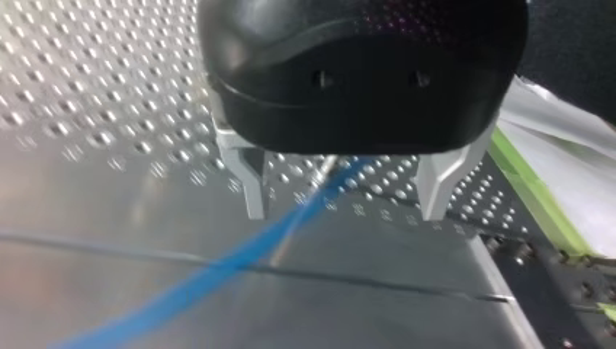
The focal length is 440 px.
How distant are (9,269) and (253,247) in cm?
9.9

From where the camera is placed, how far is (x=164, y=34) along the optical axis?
0.336 meters

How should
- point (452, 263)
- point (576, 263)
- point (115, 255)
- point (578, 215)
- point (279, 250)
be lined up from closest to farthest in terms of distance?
point (115, 255)
point (279, 250)
point (452, 263)
point (576, 263)
point (578, 215)

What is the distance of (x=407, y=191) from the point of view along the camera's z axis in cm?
31.5

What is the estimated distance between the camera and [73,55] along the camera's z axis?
0.891 ft

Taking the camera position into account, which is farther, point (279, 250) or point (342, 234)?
point (342, 234)

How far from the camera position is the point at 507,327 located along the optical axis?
252mm

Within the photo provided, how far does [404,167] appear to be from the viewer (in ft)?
1.108

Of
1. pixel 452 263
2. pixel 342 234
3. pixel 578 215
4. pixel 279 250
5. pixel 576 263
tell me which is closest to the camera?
pixel 279 250

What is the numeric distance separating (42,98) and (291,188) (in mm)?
141

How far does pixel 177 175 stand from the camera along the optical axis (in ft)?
0.763

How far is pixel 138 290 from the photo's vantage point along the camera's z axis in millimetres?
178

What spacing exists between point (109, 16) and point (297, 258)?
23.3cm

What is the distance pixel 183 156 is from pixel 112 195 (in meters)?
0.050

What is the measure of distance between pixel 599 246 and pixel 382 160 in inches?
8.21

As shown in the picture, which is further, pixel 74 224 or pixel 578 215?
pixel 578 215

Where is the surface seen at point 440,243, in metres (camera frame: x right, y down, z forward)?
(0.083, 0.036, 0.285)

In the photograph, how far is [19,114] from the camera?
0.218 metres

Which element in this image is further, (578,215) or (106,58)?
(578,215)

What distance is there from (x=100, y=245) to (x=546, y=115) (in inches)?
25.21

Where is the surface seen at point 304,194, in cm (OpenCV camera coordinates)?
(-0.5, 0.3, 26.5)

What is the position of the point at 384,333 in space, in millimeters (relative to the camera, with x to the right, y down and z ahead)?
(34, 70, 212)

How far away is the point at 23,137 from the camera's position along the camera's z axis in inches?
8.23
